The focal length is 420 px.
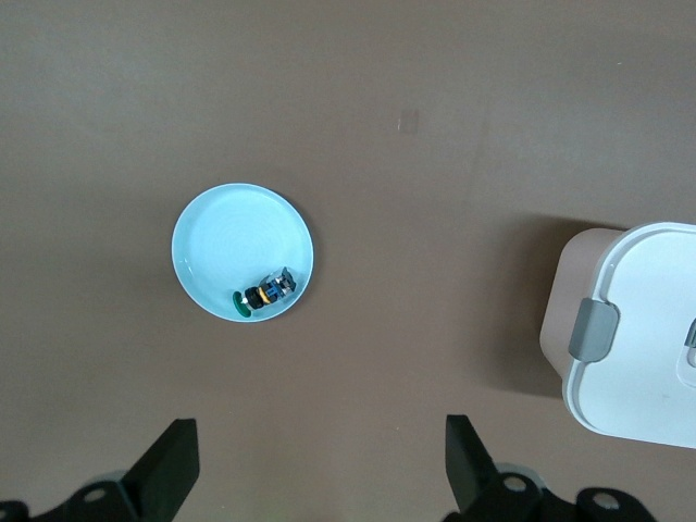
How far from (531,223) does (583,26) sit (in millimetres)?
239

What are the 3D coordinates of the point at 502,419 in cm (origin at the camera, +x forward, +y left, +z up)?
(61.8, -22.3, -22.6)

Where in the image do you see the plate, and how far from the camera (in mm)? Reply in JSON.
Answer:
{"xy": [228, 234], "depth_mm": 560}

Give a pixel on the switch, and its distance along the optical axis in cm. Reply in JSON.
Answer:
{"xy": [266, 291], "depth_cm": 54.8}

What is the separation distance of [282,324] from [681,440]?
48.4cm

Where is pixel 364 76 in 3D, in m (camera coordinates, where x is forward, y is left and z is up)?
(0.512, -0.016, 0.231)

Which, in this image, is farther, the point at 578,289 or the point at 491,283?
the point at 491,283

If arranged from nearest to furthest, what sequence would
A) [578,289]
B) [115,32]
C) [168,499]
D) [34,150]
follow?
[168,499] → [578,289] → [115,32] → [34,150]

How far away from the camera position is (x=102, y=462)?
643 millimetres

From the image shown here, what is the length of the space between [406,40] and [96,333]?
1.870 ft

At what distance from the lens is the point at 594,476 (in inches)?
25.06

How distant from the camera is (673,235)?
396 mm

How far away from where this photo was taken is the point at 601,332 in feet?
1.37

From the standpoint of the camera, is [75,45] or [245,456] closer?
[75,45]

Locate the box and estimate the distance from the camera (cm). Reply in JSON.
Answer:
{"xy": [642, 325], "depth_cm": 41.7}

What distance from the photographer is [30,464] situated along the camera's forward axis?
0.65m

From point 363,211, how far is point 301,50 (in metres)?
0.21

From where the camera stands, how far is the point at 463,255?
1.845 ft

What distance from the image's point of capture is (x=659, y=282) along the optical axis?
1.334 ft

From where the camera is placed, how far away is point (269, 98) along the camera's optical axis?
519 millimetres
